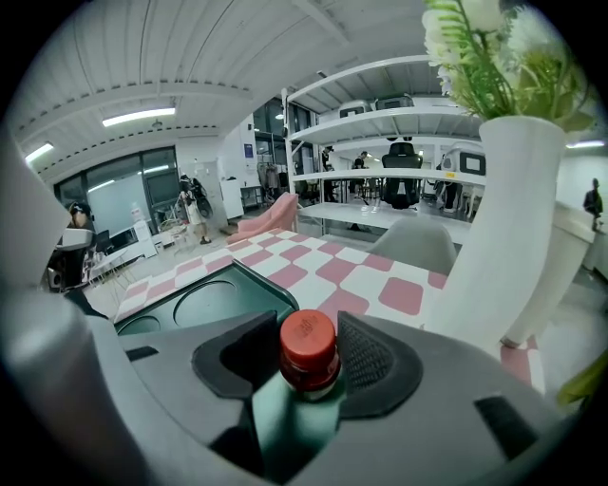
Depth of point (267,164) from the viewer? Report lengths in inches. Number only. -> 180.0
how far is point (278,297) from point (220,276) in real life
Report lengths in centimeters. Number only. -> 10.1
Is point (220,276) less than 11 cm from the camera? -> nope
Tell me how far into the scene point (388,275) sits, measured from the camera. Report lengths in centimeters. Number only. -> 26.7
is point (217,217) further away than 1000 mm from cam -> yep
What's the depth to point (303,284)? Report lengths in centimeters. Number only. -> 27.2
